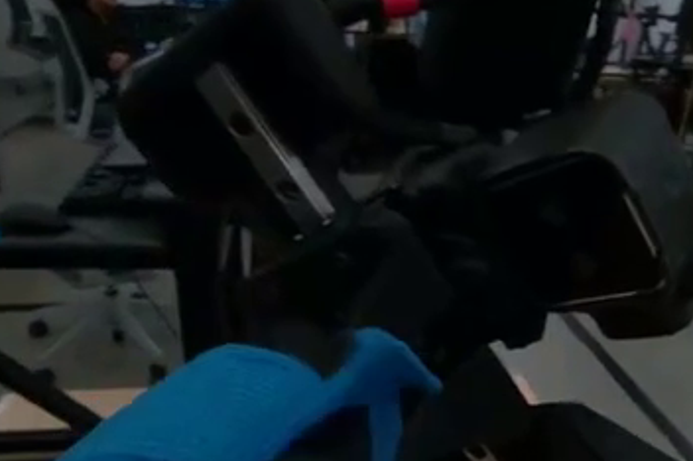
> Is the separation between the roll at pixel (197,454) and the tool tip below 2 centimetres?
no
